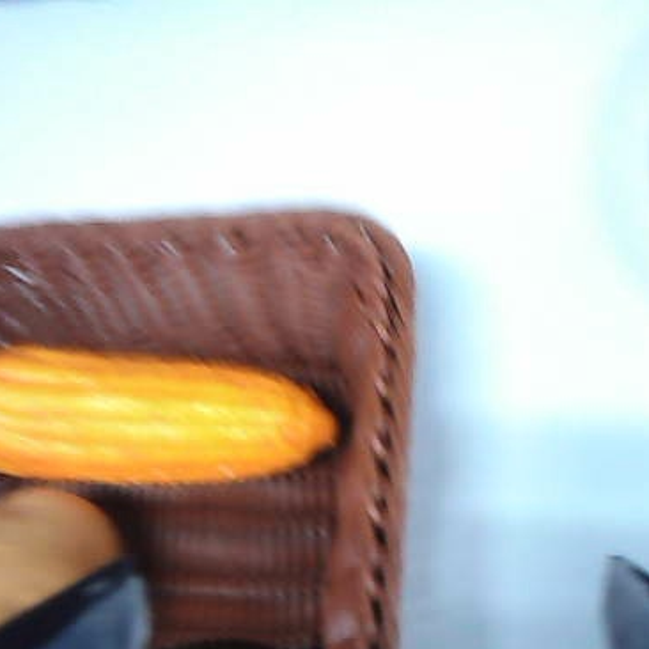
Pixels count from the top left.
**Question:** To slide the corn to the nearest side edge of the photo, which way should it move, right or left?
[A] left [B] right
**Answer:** [A]

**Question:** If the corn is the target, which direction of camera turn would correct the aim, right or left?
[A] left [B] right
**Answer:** [A]

